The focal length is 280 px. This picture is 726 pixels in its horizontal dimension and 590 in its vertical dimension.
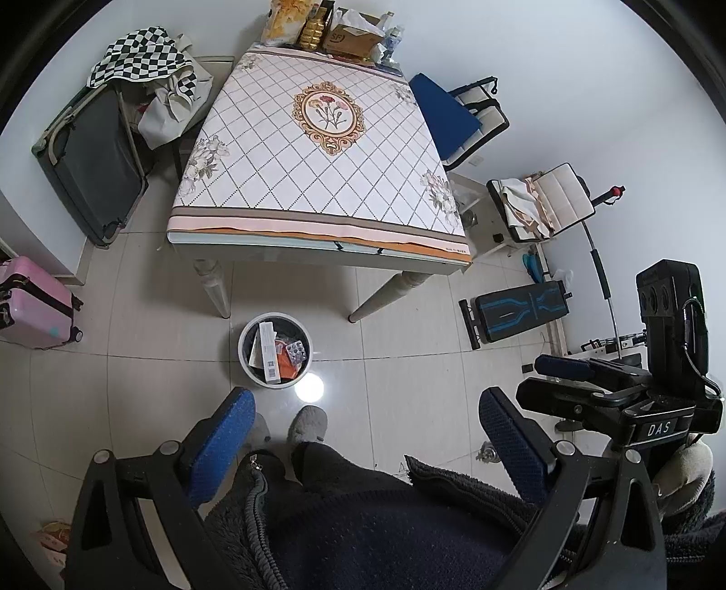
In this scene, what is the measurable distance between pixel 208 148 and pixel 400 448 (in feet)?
4.328

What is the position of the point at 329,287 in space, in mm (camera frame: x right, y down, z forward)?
(-165, -94, 1260)

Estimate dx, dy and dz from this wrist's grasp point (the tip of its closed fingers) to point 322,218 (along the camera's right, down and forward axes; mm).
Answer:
(-82, -205, 379)

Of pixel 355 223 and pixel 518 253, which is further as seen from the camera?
pixel 518 253

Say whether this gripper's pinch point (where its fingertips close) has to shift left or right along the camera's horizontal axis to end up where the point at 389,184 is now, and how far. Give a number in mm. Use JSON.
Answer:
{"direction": "right", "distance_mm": 56}

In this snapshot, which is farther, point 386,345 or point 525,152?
point 525,152

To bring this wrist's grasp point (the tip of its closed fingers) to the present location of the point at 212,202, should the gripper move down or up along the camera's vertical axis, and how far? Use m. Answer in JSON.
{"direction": "up", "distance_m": 0.228}

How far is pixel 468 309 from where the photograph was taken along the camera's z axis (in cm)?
156.6

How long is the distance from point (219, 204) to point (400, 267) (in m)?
0.410

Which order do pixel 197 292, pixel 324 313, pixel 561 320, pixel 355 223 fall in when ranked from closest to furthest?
pixel 355 223 → pixel 197 292 → pixel 324 313 → pixel 561 320

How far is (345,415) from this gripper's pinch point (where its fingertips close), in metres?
1.077

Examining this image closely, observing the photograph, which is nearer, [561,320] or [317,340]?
[317,340]

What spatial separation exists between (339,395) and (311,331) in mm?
295

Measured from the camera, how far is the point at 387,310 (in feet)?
4.437

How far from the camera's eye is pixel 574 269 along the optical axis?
1795 millimetres

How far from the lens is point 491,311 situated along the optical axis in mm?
1542

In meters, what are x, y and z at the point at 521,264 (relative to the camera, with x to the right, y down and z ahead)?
(1.289, -0.355, 2.031)

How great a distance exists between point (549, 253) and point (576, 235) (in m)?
0.321

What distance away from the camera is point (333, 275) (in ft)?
4.225

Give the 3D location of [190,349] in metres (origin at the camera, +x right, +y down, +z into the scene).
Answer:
(-0.685, 0.164, 0.928)

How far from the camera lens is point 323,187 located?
53.2 centimetres

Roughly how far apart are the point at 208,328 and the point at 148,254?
0.465 m

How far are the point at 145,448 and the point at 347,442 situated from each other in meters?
0.858

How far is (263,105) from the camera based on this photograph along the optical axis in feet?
1.788

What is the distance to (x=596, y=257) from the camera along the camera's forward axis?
141.1 centimetres

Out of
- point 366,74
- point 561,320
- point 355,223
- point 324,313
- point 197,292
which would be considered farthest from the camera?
point 561,320

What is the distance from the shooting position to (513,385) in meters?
1.596
